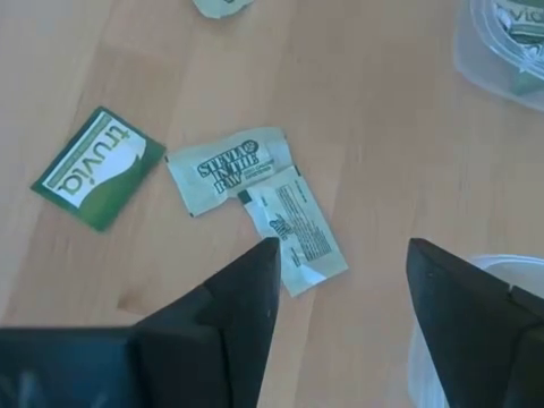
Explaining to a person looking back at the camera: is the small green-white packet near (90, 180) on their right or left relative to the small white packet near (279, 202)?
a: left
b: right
b: right
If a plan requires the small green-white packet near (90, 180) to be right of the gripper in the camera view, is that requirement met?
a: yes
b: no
b: no
